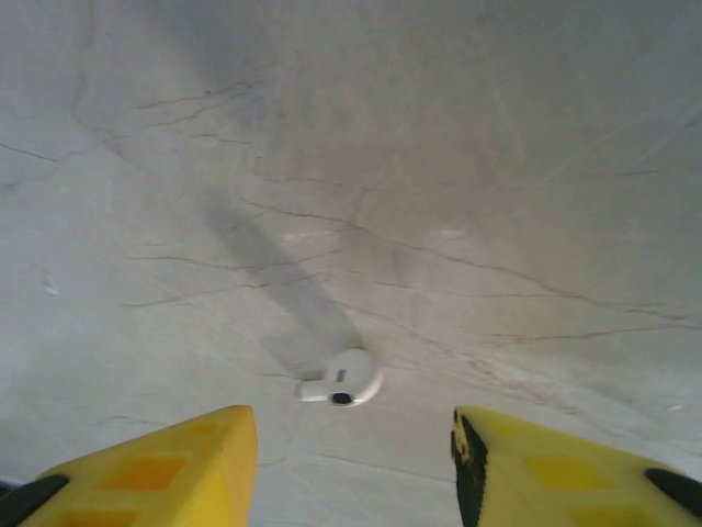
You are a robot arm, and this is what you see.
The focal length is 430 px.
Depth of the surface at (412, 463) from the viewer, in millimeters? ~139 mm
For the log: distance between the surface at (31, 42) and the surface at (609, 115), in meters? ~0.124 m
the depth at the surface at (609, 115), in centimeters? ~7.2 cm
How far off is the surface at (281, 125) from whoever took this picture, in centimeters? ~9.1 cm
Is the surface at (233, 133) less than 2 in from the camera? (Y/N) N
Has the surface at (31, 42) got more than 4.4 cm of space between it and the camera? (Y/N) Y
